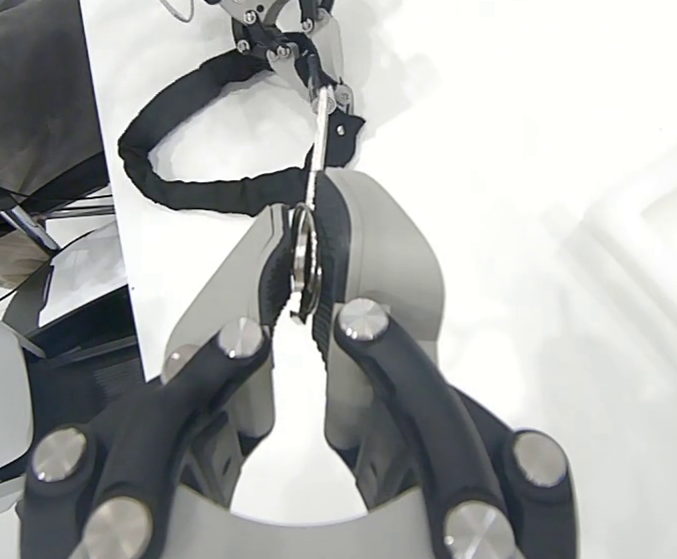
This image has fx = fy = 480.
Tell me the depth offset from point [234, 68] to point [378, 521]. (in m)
around -0.348 m
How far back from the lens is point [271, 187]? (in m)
around 0.388 m
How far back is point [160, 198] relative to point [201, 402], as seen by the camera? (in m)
around 0.356 m
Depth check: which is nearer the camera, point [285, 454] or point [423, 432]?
point [423, 432]
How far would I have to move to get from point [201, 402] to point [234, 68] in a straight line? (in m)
around 0.404 m
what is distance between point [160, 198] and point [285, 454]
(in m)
around 0.248 m
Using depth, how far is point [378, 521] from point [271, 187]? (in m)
around 0.344 m
